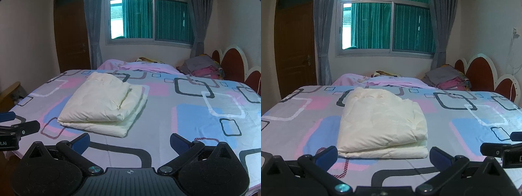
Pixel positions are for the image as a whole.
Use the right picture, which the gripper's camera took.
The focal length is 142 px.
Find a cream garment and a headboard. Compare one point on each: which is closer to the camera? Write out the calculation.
Cream garment: pixel (382, 125), depth ≈ 39.5 cm
Headboard: pixel (480, 74), depth ≈ 149.9 cm
Comparison: 39.5 < 149.9
Answer: cream garment
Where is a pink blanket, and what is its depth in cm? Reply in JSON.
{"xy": [387, 81], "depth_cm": 111.0}
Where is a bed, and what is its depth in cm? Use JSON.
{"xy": [293, 122], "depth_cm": 49.1}
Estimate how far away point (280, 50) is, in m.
1.705
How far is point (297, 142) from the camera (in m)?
0.392
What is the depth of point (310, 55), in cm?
183.5
